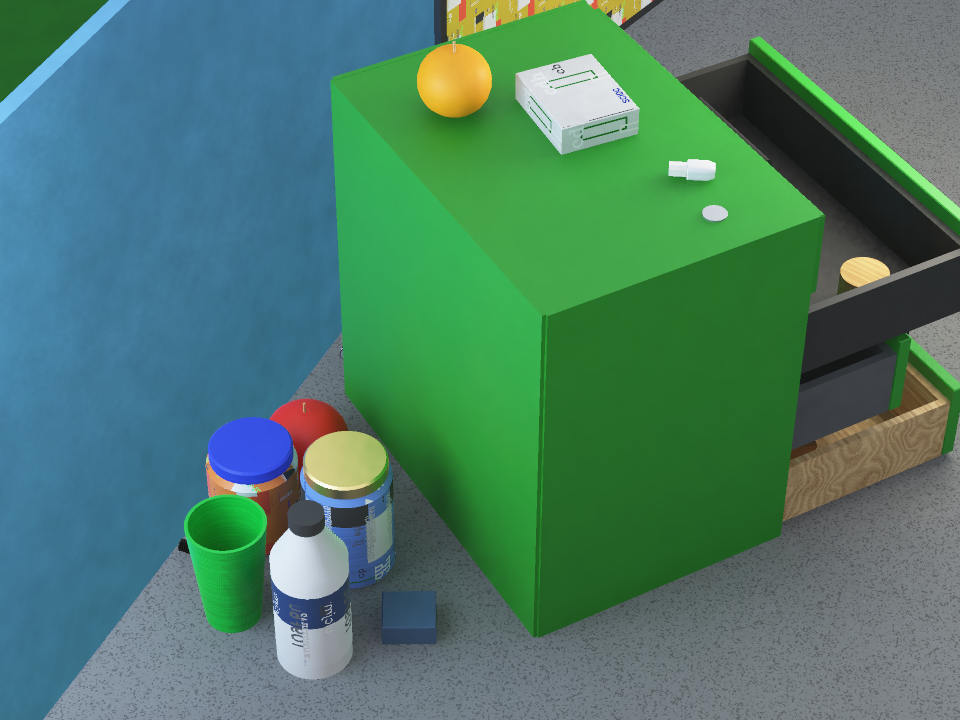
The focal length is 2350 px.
| greater camera distance (the spot at pixel (159, 547), the spot at pixel (285, 409)) | the spot at pixel (159, 547) |
| lens-to-spot at pixel (810, 231) distance | 1.9 metres |
| estimated depth of the jar at pixel (256, 469) | 2.0 metres |
